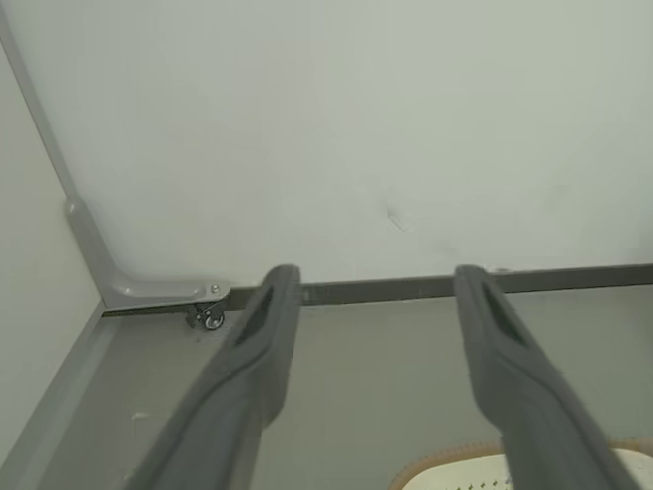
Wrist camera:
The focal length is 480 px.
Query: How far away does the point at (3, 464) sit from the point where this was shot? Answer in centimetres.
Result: 64.9 centimetres
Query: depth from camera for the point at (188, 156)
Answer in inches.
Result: 31.8 inches
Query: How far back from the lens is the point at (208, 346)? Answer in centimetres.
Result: 88.9 centimetres
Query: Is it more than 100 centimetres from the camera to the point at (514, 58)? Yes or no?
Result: no
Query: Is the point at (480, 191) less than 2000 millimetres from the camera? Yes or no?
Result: yes
